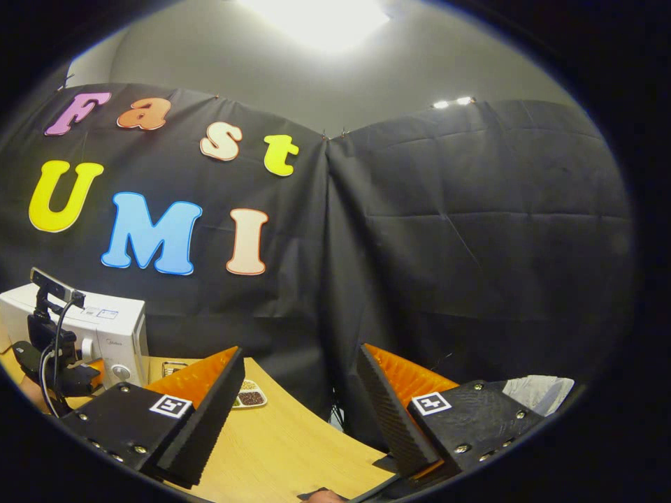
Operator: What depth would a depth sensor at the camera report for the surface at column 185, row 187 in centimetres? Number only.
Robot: 67.6
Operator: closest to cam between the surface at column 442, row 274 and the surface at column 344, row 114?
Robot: surface at column 442, row 274
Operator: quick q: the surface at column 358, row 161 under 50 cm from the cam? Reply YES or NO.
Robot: NO
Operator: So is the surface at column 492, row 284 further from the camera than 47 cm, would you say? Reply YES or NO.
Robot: YES
